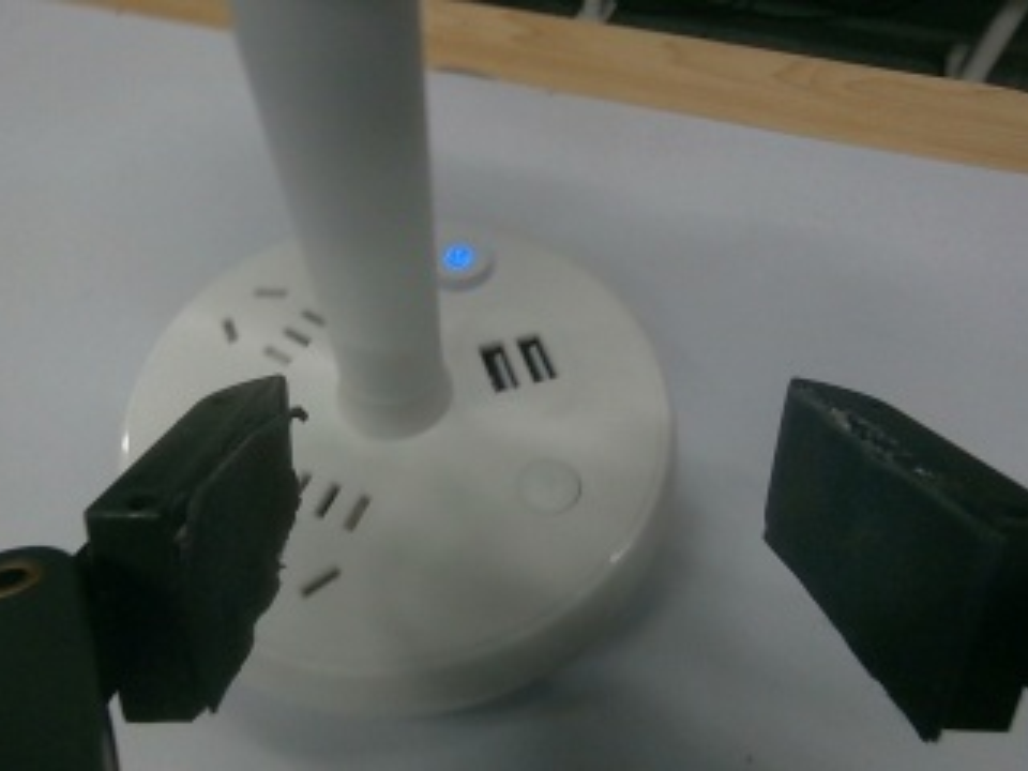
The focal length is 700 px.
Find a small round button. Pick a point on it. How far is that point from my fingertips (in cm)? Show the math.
Where the fingertips would meet: at (516, 438), depth ≈ 11.2 cm
Small round button: at (550, 480), depth ≈ 13.4 cm
Forward = object depth − fingertip depth = 13.4 − 11.2 = 2.2 cm
Right of the fingertips ≈ 0.8 cm
Down from the fingertips ≈ 1.0 cm
Distance = √(forward² + right² + down²) = √(2.2² + 0.8² + 1.0²) = 2.5 cm
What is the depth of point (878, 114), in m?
0.290
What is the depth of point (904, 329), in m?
0.197
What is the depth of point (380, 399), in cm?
13.4
